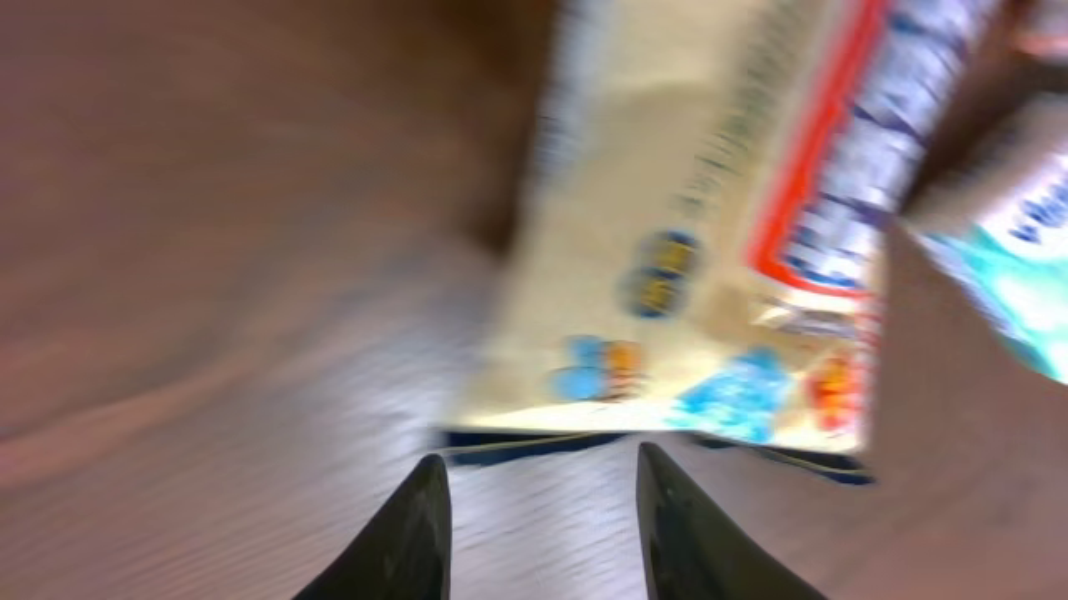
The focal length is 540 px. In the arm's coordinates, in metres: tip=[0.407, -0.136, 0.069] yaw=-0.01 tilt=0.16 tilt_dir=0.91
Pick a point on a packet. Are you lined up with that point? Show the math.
Packet: at (988, 219)
Spot straight below the gripper: (515, 410)
Gap right in the image: about 0.128 m
Gap up in the image: about 0.039 m
Image right, in the arm's axes = (cos(yaw), sin(yaw)) = (cos(-0.01), sin(-0.01)) = (1.000, -0.010)
Image up, in the arm's axes = (-sin(yaw), cos(yaw)) = (0.010, 1.000)
Move = gap right * image right + gap up * image up = 0.128 * (1.000, -0.010) + 0.039 * (0.010, 1.000) = (0.128, 0.038) m
New position = tip + move = (0.407, -0.136) + (0.128, 0.038) = (0.535, -0.098) m
Length of the move = sqrt(0.128^2 + 0.038^2) = 0.134 m
Lined up (within 0.02 m)? 0.134 >= 0.02, so no
